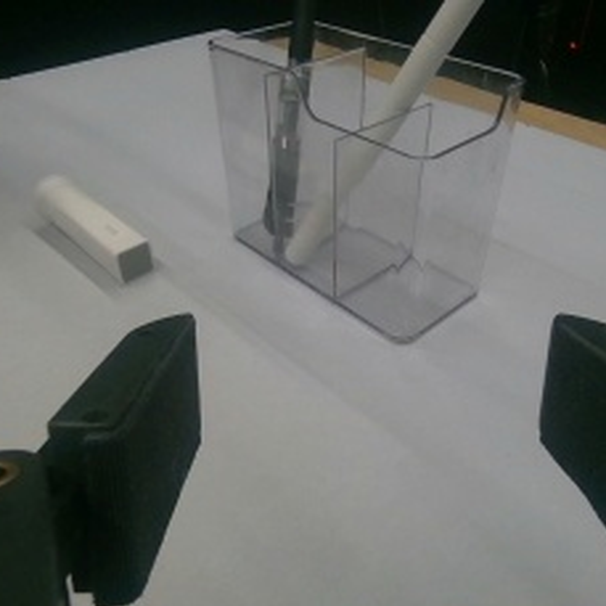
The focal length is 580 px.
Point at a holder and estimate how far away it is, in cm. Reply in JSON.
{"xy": [361, 194], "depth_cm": 22.2}
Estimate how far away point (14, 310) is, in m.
0.271
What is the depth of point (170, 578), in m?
0.171
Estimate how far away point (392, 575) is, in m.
0.171
